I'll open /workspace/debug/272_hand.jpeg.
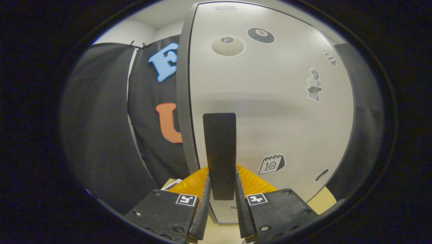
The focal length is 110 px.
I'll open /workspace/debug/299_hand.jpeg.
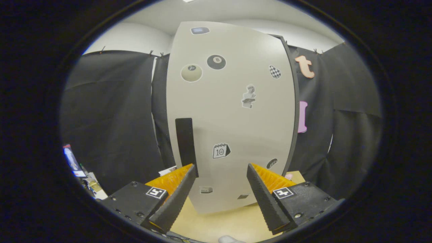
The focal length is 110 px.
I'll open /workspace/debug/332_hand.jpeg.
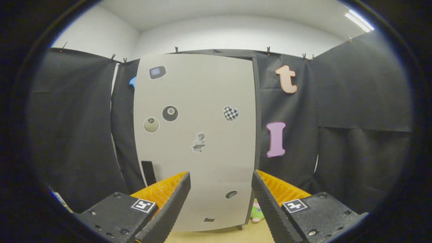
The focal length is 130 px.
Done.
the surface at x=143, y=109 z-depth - 32.9 cm.
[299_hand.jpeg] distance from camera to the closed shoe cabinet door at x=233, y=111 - 23.8 cm.
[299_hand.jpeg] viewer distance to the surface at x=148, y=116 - 94.2 cm.
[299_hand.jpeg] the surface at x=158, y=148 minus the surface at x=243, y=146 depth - 74.8 cm.
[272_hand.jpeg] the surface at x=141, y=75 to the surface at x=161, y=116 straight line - 43.8 cm.
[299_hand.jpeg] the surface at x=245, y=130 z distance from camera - 25.2 cm.
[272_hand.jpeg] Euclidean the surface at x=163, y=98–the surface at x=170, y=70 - 22.9 cm.
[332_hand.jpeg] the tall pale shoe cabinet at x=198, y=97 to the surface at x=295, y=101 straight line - 87.6 cm.
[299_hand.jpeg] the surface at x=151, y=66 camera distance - 88.1 cm.
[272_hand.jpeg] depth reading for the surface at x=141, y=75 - 60.4 cm.
